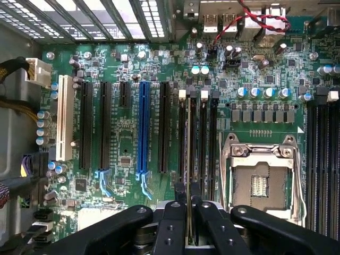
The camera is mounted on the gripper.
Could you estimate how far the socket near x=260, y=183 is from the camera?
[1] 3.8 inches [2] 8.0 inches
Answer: 2
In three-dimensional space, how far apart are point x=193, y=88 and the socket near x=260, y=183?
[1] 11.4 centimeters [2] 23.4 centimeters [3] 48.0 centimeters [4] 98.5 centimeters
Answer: 1
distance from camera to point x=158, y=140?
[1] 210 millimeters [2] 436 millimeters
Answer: 1
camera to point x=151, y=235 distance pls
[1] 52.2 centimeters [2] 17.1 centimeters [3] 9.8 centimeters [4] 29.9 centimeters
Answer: 3
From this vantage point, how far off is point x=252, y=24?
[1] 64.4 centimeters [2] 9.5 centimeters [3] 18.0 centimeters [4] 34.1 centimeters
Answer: 3
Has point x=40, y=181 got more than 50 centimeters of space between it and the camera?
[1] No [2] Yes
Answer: 1
